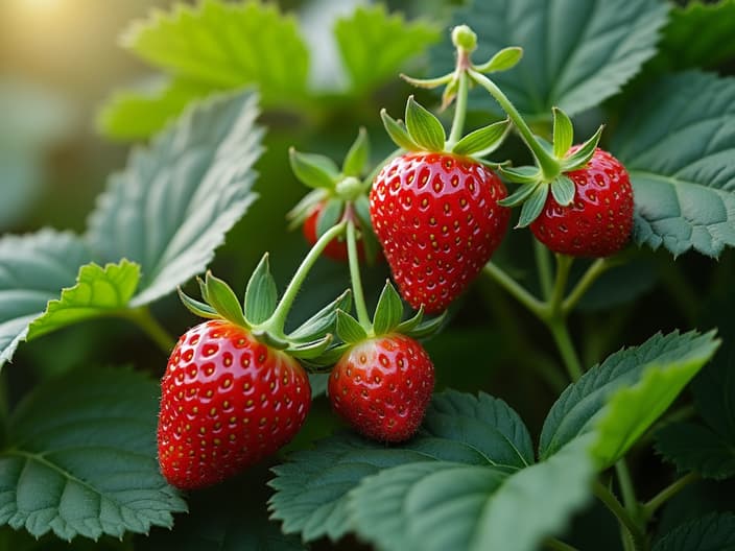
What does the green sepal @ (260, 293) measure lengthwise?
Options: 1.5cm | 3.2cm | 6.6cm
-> 1.5cm
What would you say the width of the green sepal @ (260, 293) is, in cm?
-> 0.7cm
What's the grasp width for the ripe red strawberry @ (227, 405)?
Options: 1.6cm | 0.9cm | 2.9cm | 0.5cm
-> 2.9cm
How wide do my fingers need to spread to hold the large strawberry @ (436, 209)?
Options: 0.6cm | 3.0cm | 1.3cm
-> 3.0cm
